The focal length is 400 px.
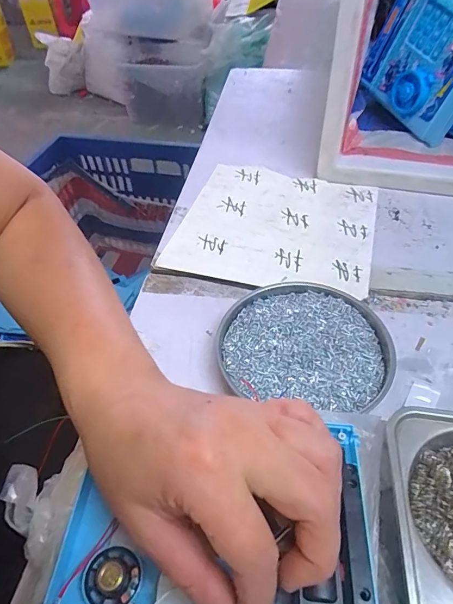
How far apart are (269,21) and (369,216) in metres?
1.846

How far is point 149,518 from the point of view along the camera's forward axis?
0.171 m

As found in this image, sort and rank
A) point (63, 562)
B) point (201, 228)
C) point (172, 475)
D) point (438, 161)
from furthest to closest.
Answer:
point (438, 161), point (201, 228), point (63, 562), point (172, 475)

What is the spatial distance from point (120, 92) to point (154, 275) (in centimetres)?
232.3

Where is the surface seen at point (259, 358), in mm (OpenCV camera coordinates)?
(27, 46, 319)

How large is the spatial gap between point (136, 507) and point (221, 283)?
25.6 centimetres

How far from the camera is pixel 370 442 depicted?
0.252m

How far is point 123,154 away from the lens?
1.220 metres

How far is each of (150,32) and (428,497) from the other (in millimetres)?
2507

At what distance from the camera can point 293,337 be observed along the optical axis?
1.078ft

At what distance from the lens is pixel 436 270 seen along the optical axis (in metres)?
0.397

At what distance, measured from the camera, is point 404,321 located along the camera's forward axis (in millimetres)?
365

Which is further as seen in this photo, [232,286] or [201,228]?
[201,228]

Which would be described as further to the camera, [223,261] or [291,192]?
[291,192]

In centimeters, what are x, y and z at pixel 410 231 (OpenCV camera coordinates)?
(20.2, -7.7, 44.4)

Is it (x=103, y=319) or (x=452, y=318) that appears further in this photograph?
(x=452, y=318)

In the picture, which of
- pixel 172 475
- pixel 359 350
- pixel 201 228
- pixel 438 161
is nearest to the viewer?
pixel 172 475

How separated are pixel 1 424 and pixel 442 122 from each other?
617 millimetres

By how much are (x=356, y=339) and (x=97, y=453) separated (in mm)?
223

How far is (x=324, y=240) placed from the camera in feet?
1.431

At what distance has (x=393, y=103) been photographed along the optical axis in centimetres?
54.7

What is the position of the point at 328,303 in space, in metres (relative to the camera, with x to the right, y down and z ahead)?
(0.089, 0.002, 0.349)

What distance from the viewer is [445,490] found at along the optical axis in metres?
0.234
